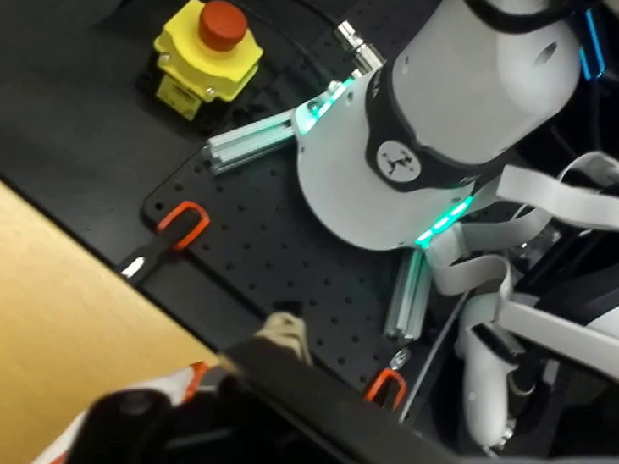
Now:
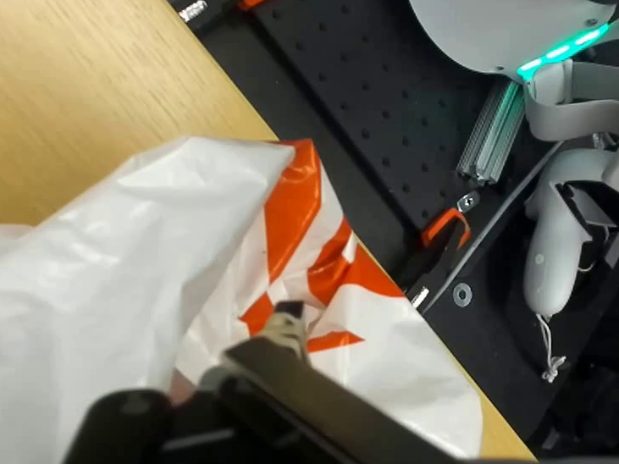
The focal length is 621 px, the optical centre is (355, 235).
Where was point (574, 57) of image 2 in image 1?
[460, 221]
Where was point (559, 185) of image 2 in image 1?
[474, 328]
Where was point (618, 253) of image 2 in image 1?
[554, 371]
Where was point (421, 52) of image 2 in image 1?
[333, 243]
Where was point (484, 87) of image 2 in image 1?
[396, 258]
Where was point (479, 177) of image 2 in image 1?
[405, 335]
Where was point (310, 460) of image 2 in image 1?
on the gripper
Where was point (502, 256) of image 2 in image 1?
[446, 399]
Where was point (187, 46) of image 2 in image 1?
[131, 298]
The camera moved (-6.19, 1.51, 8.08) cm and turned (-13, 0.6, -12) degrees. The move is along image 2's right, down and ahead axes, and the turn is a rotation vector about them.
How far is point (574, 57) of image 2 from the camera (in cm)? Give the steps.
Same point in image 1: (460, 221)
Lens distortion: small
With the camera's turn undone = (460, 221) rotated by (13, -0.6, 12) degrees = (472, 100)
Disparity in x = 472 − 574 = -102 px
Pixels from centre = 472 − 355 = 117 px
Depth = (focal length × move right − pixels from centre × move ahead) / disparity = (621 × (-6.19) − 117 × 8.08) / (-102) = (-3843.99 − 945.36) / (-102) = -4789.35 / (-102) = 47.0 cm
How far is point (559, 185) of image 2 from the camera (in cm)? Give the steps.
Same point in image 1: (474, 328)
Lens distortion: small
With the camera's turn undone = (474, 328) rotated by (13, -0.6, 12) degrees = (459, 209)
Disparity in x = 459 − 559 = -100 px
Pixels from centre = 459 − 355 = 104 px
Depth = (focal length × move right − pixels from centre × move ahead) / disparity = (621 × (-6.19) − 104 × 8.08) / (-100) = (-3843.99 − 840.32) / (-100) = -4684.31 / (-100) = 46.8 cm
